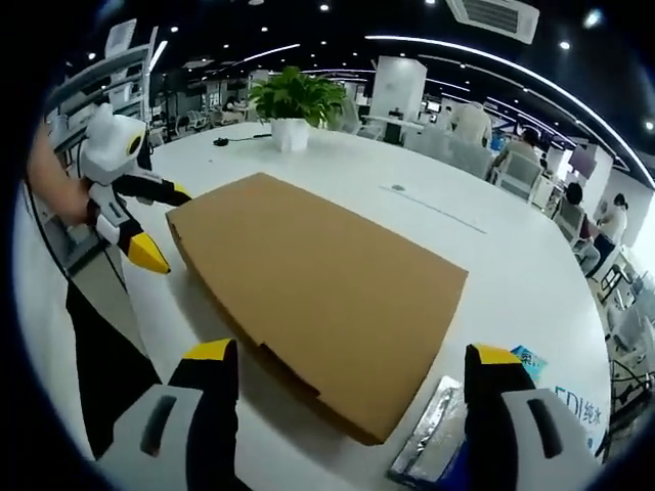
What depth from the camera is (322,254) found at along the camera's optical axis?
0.543 ft

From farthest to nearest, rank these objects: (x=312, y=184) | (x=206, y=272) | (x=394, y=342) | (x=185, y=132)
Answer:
(x=185, y=132), (x=312, y=184), (x=206, y=272), (x=394, y=342)

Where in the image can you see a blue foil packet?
(450, 435)

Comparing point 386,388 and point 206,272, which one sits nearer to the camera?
point 386,388

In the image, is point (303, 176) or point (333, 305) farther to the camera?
point (303, 176)

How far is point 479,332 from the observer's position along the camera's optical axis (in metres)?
0.223

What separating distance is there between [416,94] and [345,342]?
5.543 metres

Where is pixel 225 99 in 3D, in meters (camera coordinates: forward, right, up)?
(4.279, -3.325, 4.230)

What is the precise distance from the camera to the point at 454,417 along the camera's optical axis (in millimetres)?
142

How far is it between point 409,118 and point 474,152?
4.176 metres

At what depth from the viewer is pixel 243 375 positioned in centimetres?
16.2

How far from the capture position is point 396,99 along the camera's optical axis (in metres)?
4.001

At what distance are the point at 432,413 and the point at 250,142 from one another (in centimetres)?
107.3

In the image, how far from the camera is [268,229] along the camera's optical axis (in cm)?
18.3

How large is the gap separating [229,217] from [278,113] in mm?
601

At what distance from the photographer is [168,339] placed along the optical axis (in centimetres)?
16.6

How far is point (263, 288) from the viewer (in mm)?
134

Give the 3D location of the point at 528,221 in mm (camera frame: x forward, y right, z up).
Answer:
(558, 663, 102)
